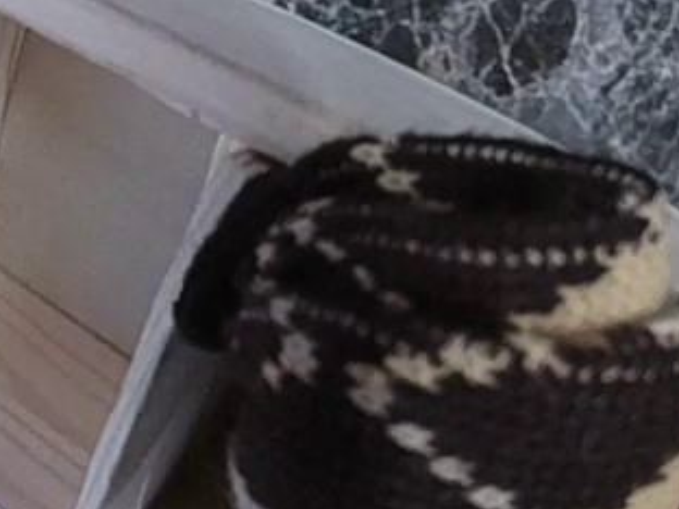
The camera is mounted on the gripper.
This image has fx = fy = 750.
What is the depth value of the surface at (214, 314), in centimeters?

6.8cm.

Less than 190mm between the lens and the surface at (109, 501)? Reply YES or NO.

YES

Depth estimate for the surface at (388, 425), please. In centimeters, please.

5.0cm from the camera.

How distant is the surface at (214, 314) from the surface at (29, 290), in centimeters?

I get 9.9cm.

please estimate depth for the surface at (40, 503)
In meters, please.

The camera is 0.109m from the surface at (40, 503).

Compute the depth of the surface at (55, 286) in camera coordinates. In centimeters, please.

Approximately 14.8cm.

